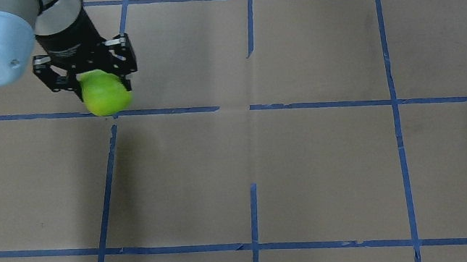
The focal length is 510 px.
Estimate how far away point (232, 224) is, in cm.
80.1
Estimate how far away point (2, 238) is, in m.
0.81
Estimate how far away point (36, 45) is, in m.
0.51
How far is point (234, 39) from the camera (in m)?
0.94
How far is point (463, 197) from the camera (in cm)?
79.9
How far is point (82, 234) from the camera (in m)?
0.81
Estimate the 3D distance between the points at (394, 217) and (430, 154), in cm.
12.5
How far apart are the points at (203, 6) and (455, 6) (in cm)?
47.5
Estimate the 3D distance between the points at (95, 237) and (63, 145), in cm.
17.5
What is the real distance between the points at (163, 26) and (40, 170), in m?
0.34
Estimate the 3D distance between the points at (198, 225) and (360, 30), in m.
0.46
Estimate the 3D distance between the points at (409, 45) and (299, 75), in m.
0.21
